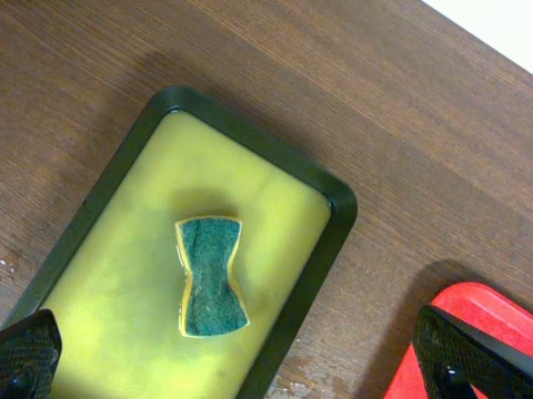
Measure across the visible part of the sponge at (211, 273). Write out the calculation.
Real span ≈ 9.1 cm
Opposite edges: (209, 216), (214, 334)
Apparent span = √((214 - 209)² + (334 - 216)²) = 118 px
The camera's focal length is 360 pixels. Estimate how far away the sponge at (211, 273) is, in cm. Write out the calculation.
Distance = focal length × real span / apparent span = 360 × 9.1 / 118 = 27.8 cm
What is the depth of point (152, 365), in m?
0.291
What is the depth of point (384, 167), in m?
0.349
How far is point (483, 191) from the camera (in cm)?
36.3
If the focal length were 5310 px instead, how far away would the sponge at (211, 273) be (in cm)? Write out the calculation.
Distance = focal length × real span / apparent span = 5310 × 9.1 / 118 = 409.5 cm
